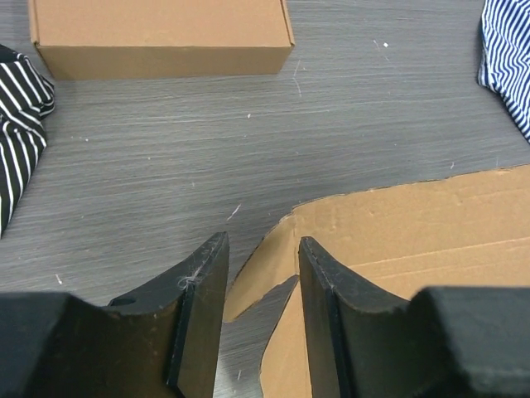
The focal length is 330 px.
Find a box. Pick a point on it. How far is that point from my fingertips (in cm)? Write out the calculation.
Where the fingertips would meet: at (260, 237), depth ≈ 14.9 cm
Box: at (94, 39), depth ≈ 30.7 cm
Ahead = object depth − fingertip depth = 30.7 − 14.9 = 15.8 cm
Right of the fingertips ≈ -16.1 cm
Down from the fingertips ≈ -17.1 cm
Straight-line distance = √(ahead² + right² + down²) = √(15.8² + (-16.1)² + (-17.1)²) = 28.3 cm
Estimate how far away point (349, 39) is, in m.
0.47
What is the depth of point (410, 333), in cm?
4.1
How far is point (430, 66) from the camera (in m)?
0.51
